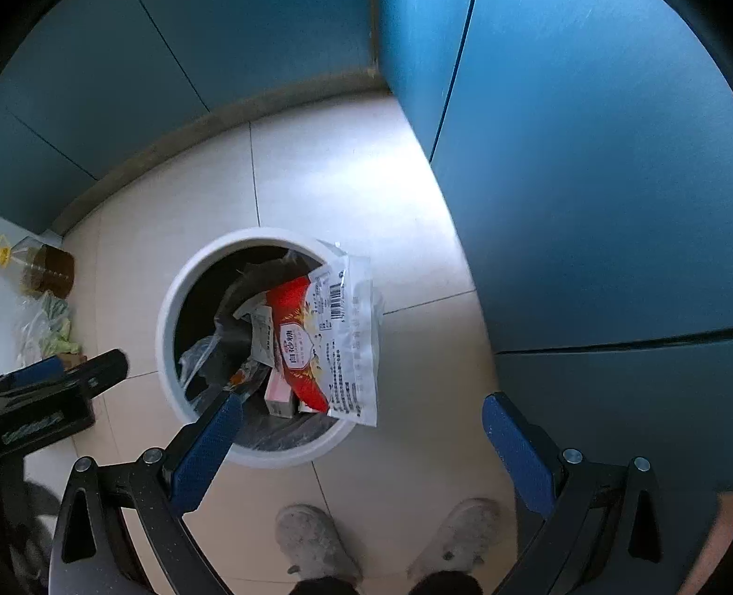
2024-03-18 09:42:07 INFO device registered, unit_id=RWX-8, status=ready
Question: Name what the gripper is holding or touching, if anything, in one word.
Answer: Nothing

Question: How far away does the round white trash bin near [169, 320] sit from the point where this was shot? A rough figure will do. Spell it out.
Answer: Twenty-six centimetres.

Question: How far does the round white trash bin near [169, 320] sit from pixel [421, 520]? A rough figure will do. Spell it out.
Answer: Fifty-four centimetres.

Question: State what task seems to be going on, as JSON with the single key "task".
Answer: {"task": "putting trash into a bin or picking it out"}

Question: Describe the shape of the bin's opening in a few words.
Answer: Round, like a circle

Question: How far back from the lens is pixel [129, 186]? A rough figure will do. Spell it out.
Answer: Sixty centimetres.

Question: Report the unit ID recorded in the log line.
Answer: The unit ID in the log line is RWX-8.

